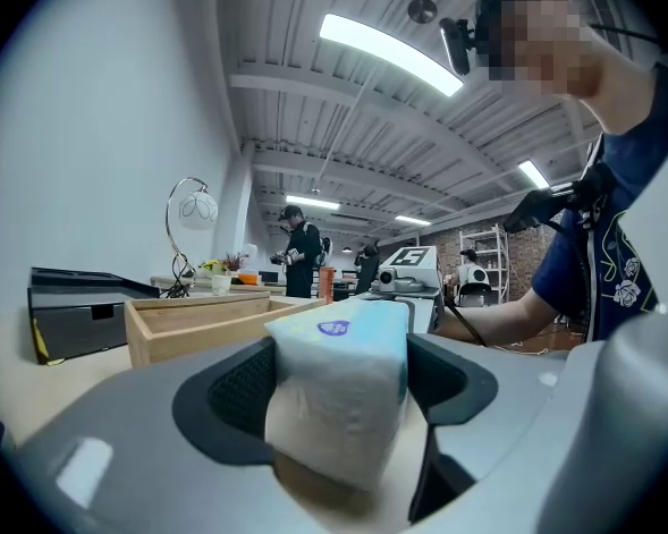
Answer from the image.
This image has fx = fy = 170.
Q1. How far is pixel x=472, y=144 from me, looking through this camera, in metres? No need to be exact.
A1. 1.89 m

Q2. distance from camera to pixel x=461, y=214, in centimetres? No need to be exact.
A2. 377 cm

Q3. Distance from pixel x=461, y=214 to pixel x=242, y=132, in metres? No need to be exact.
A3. 5.13 m

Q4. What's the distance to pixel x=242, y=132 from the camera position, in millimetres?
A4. 2010 mm

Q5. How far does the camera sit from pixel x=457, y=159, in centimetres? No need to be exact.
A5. 233 cm

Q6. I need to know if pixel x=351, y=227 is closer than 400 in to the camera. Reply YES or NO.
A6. YES

